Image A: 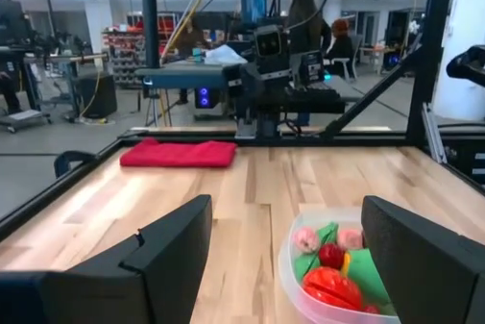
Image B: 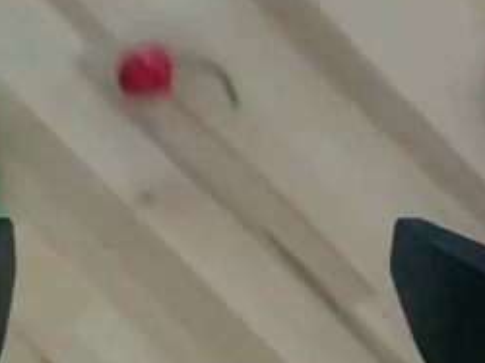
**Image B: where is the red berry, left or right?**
Left.

